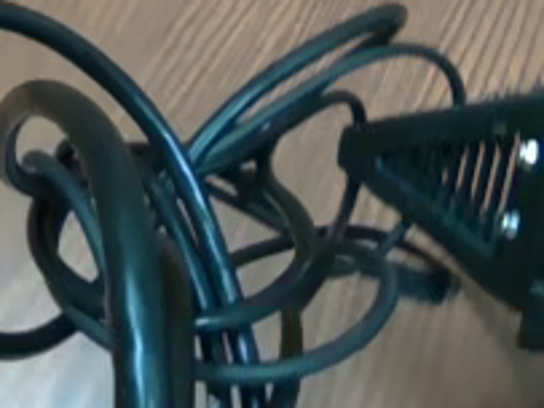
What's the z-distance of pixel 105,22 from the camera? Its depth is about 58 centimetres.
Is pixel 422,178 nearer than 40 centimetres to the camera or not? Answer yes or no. Yes.
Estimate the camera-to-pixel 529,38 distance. Pixel 529,38 sits about 60 centimetres away.
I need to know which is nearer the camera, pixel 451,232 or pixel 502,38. pixel 451,232
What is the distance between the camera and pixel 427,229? The camera is 28 centimetres from pixel 427,229.
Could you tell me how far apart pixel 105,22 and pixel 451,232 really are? Straight line: 37 centimetres.
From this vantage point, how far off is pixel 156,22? It's roughly 58 centimetres from the lens.
